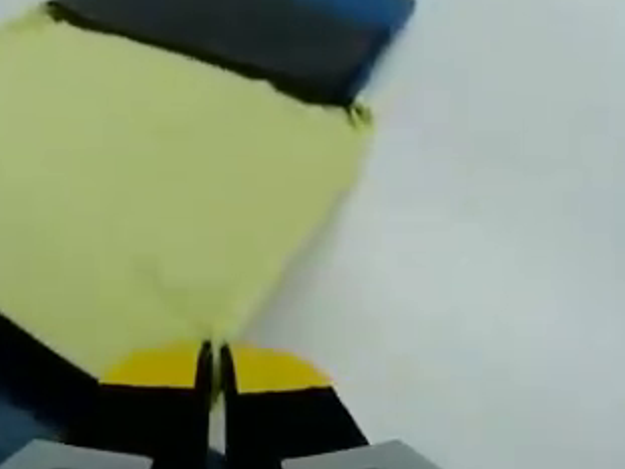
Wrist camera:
Q1. What depth does the camera see pixel [210, 21] at in centimetres? A rough figure will do. Leave out the unit.
A1. 31

Q2. please estimate depth for pixel [91, 39]
Use centimetres. A rough figure will do. Leave out the unit.
A2. 29

Q3. What distance separates pixel [461, 244] from the camera in centimetres? A rough figure will do. Leave out the unit.
A3. 25

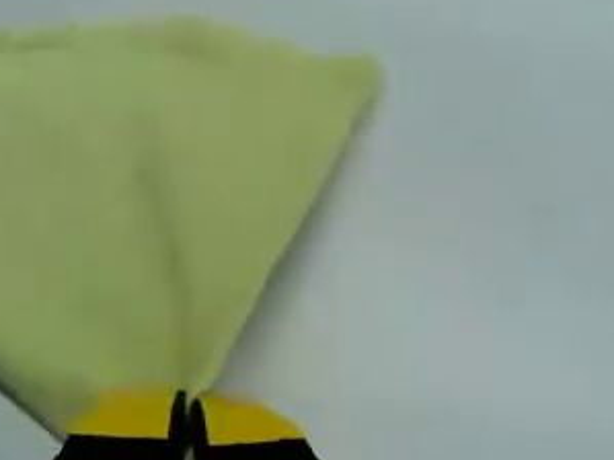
Q4. What depth does the camera see pixel [506, 231] at in centimetres? A rough figure will do. Leave out the unit.
A4. 16

Q5. please estimate depth for pixel [239, 339]
Use centimetres. A rough figure will do. Leave out the unit.
A5. 14

Q6. What distance separates pixel [309, 413] from the camera in centimetres? A rough figure will do. Leave out the unit.
A6. 12

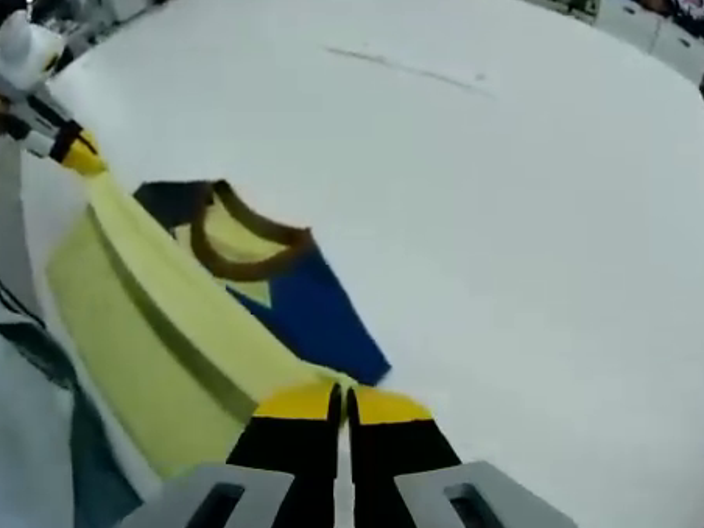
Q7. What depth does the camera see pixel [575, 95] at in centimetres? A rough figure will do. Leave out the unit.
A7. 35

Q8. please estimate depth for pixel [352, 52]
Use centimetres. A rough figure will do. Leave out the unit.
A8. 45

Q9. What distance separates pixel [265, 318] from the camera in centimetres? A rough figure will do. Leave out the unit.
A9. 24

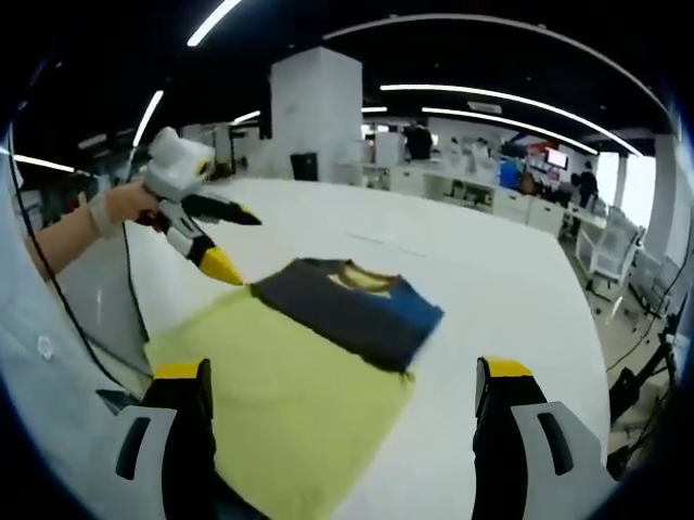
Q10. What depth does the camera see pixel [342, 63] at in centimetres? A rough figure will do. Leave out the unit.
A10. 244

Q11. please estimate depth for pixel [226, 311]
Use centimetres. A rough figure will do. Leave out the unit.
A11. 37

Q12. What distance separates pixel [287, 101] from the camera in centimetres? A rough figure will do. Leave out the unit.
A12. 269

